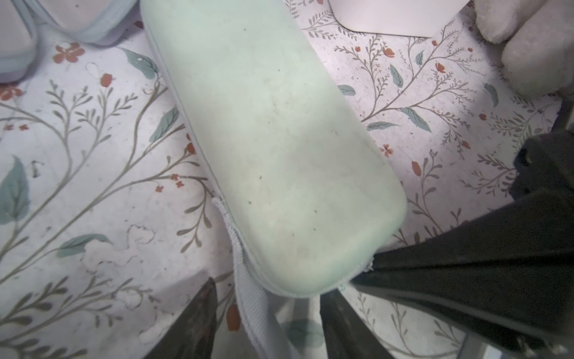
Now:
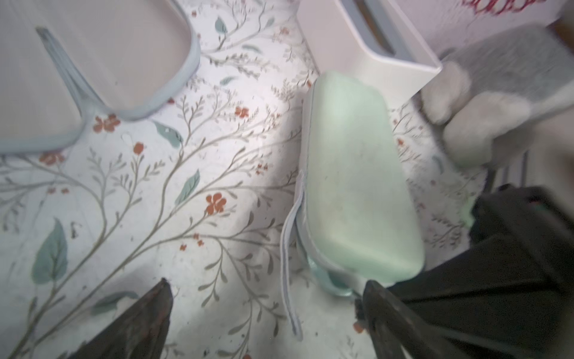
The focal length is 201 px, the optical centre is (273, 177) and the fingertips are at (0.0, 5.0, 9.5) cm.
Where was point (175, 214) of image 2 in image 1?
[149, 153]
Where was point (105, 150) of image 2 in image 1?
[68, 82]
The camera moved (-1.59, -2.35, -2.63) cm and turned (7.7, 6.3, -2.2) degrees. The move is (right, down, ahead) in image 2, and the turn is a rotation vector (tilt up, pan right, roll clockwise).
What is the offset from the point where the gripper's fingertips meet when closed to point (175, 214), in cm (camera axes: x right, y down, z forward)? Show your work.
Match in image 1: (149, 153)
Lens distortion: small
Corrected for the turn = (149, 153) rotated by (-7.7, -6.3, 2.2) degrees = (118, 174)
Parallax in x = 118 - 175 = -57 px
Pixels from centre = 118 - 273 = -155 px
Depth = (focal length · move right - pixels from centre · move ahead) / parallax = (201 · (-1.59) - (-155) · (-2.63)) / (-57) = (-319.59 - 407.65) / (-57) = -727.24 / (-57) = 12.8 cm
Right of the camera ≈ -6.2 cm
Down from the camera ≈ 2.2 cm
Offset = (right, down, depth) - fingertips = (-6.2, 2.2, 12.8) - (0.0, 5.0, 9.5) = (-6.2, -2.8, 3.3) cm
Would closing now pinch that exact spot? no
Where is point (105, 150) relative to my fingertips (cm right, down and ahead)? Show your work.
Match in image 1: (68, 82)
Lens distortion: small
Corrected for the turn = (68, 82) rotated by (-7.7, -6.3, 2.2) degrees = (36, 95)
Parallax in x = 36 - 105 = -69 px
Pixels from centre = 36 - 273 = -237 px
Depth = (focal length · move right - pixels from centre · move ahead) / parallax = (201 · (-1.59) - (-237) · (-2.63)) / (-69) = (-319.59 - 623.31) / (-69) = -942.9 / (-69) = 13.7 cm
Right of the camera = (x - centre x) · depth / focal length = (105 - 273) · 13.7 / 201 = -11.5 cm
Down from the camera = (y - centre y) · depth / focal length = (150 - 177) · 13.7 / 201 = -1.8 cm
Offset = (right, down, depth) - fingertips = (-11.5, -1.8, 13.7) - (0.0, 5.0, 9.5) = (-11.5, -6.8, 4.2) cm
Would closing now pinch that exact spot? no
